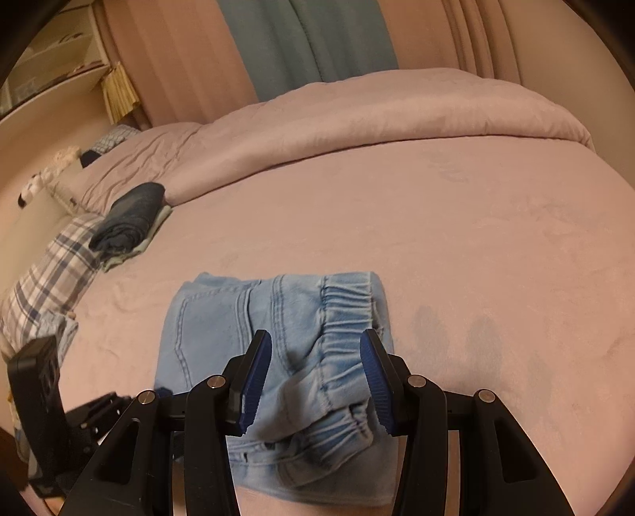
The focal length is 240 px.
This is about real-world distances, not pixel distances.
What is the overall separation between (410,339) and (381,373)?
0.287 ft

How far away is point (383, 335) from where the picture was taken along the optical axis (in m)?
0.167

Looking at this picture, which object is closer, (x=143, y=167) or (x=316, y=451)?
(x=316, y=451)

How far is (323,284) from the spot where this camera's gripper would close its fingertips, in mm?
33

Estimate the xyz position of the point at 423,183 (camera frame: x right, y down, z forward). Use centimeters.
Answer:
(13.9, -11.3, 28.6)

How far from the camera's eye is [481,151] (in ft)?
1.003

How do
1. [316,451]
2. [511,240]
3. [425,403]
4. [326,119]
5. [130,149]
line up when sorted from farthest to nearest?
[130,149] > [326,119] > [511,240] > [316,451] > [425,403]

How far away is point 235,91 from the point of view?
886mm

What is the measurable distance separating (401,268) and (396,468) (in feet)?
0.526

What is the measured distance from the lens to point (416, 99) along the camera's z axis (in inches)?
13.98

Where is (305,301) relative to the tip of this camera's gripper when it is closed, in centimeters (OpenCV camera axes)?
(-0.8, -1.8, 1.6)

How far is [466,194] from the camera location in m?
0.248

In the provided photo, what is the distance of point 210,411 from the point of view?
6.1cm

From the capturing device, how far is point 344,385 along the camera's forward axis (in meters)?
0.123

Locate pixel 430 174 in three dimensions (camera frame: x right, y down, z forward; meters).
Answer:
(0.156, -0.132, 0.296)

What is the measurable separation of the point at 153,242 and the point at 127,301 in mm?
176

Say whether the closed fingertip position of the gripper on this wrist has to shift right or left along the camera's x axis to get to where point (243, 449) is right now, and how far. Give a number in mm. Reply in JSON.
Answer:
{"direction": "left", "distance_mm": 50}

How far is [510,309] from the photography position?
14.5cm

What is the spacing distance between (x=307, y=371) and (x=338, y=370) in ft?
0.061

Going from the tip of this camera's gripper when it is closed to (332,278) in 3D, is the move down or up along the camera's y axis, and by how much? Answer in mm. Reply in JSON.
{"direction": "up", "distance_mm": 32}

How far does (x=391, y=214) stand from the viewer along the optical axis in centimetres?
26.5

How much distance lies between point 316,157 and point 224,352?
395 mm

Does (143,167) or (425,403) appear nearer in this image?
(425,403)

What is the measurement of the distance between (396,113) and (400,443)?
18.64 inches

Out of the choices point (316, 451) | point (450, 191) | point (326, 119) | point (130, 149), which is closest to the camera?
point (316, 451)

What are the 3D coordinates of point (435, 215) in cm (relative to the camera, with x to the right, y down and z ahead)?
(12.8, -6.0, 24.1)

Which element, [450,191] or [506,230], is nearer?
[506,230]
